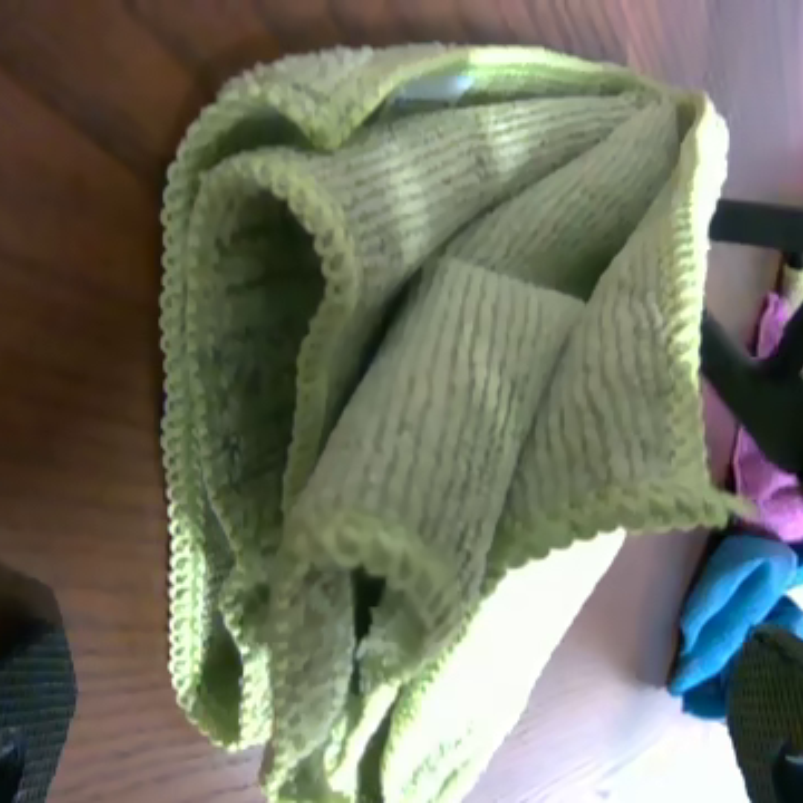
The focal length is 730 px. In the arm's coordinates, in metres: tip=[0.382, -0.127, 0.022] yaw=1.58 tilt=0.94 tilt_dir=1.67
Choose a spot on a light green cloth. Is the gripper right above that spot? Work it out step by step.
Light green cloth: at (438, 208)
Going straight down, the gripper lands at: (229, 578)
Gap right in the image ≈ 0.024 m
Gap up in the image ≈ 0.055 m
Image right, in the arm's axes = (cos(yaw), sin(yaw)) = (cos(1.58), sin(1.58)) = (-0.009, 1.000)
Image up, in the arm's axes = (-sin(yaw), cos(yaw)) = (-1.000, -0.009)
Move = gap right * image right + gap up * image up = 0.024 * (-0.009, 1.000) + 0.055 * (-1.000, -0.009) = (-0.055, 0.024) m
Target = tip + move = (0.382, -0.127) + (-0.055, 0.024) = (0.327, -0.103) m
Length of the move = sqrt((-0.055)^2 + 0.024^2) = 0.060 m
Lined up (within 0.02 m)? 0.060 >= 0.02, so no
